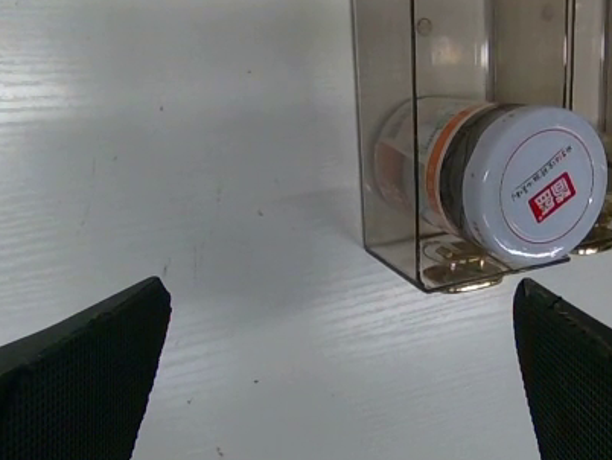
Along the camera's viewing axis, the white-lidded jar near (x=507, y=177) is 8.6 inches out.
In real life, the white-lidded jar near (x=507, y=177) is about 4.0 inches long.
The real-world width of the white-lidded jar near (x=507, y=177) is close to 2.2 inches.
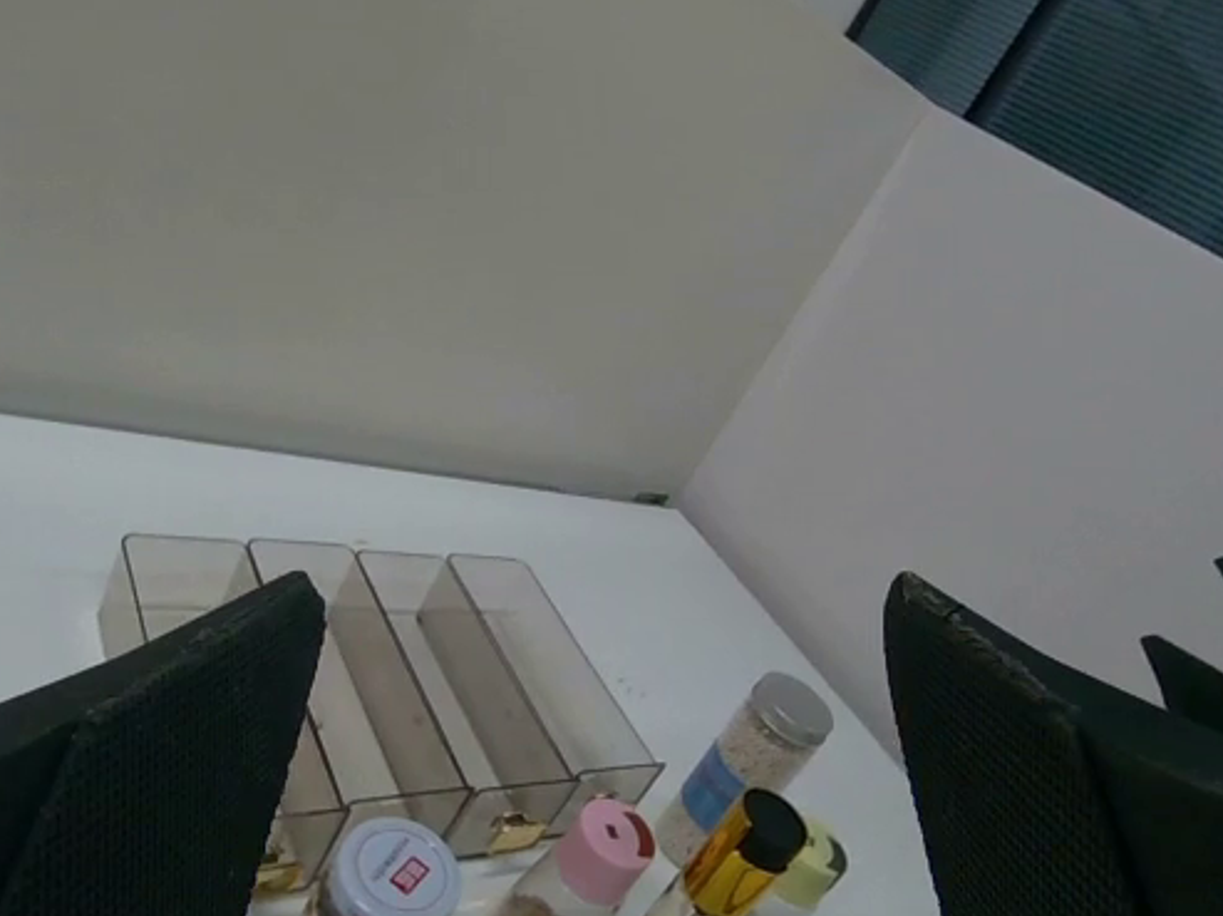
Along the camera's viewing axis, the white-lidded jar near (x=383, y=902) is 16.9 inches out.
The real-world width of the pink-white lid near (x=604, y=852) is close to 1.7 inches.
